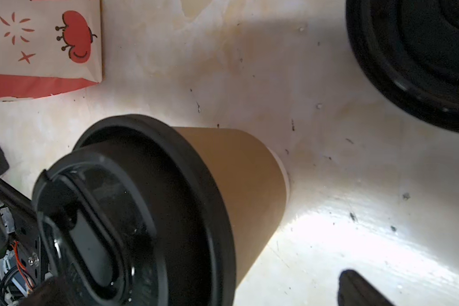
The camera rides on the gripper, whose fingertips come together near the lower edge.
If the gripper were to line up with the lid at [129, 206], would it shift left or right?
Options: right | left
left
